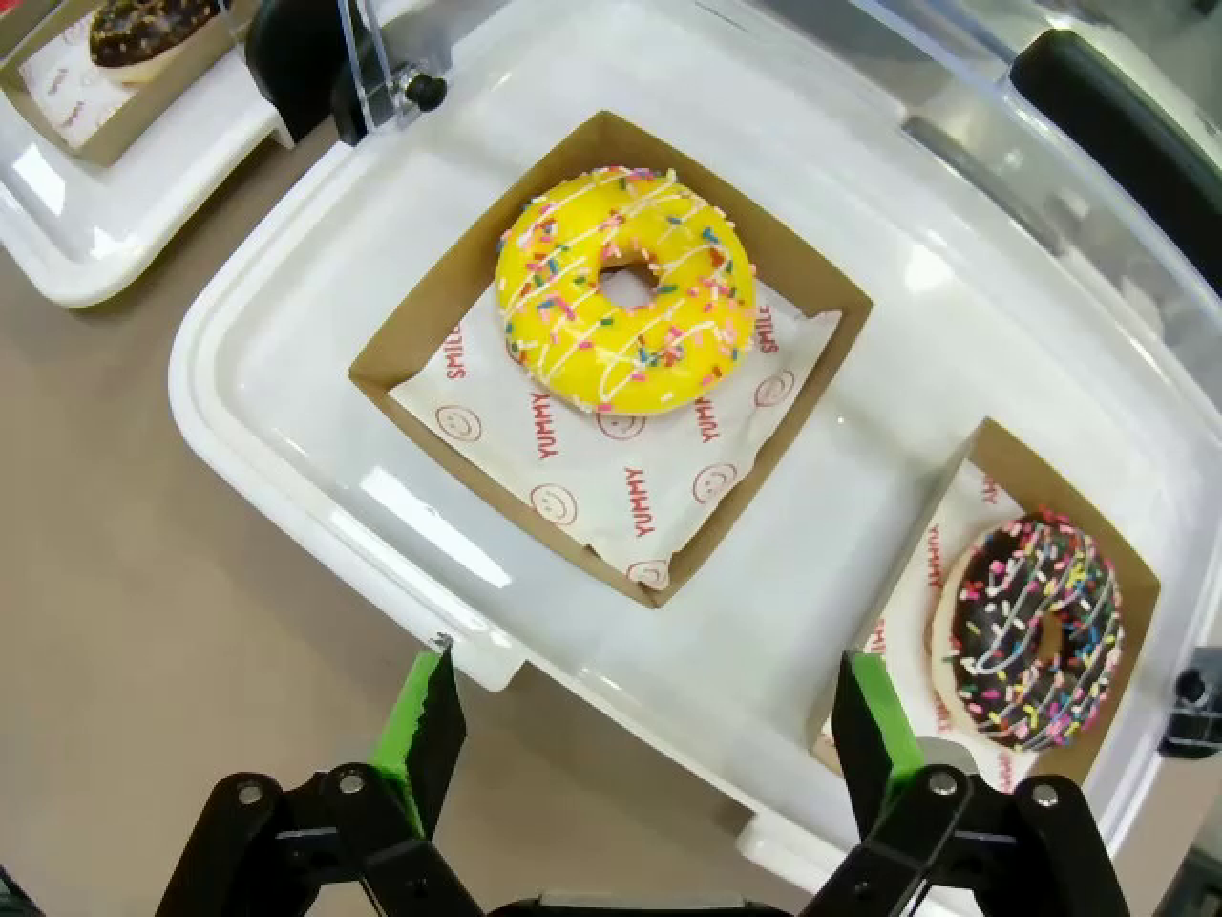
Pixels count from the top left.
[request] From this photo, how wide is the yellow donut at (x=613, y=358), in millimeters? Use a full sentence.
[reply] To fit around the yellow donut at (x=613, y=358), the fingers should spread 89mm.
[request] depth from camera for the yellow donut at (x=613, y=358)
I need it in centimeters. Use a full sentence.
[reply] The camera is separated from the yellow donut at (x=613, y=358) by 22.5cm.
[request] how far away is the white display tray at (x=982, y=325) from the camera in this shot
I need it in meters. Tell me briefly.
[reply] The white display tray at (x=982, y=325) sits 0.282m from the camera.
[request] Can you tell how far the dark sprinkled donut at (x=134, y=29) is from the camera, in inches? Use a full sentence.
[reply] The camera sees the dark sprinkled donut at (x=134, y=29) at a depth of 9.1in.
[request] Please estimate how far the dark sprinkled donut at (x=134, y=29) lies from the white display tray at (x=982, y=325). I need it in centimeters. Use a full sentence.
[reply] The actual distance between the dark sprinkled donut at (x=134, y=29) and the white display tray at (x=982, y=325) is close to 42.8cm.
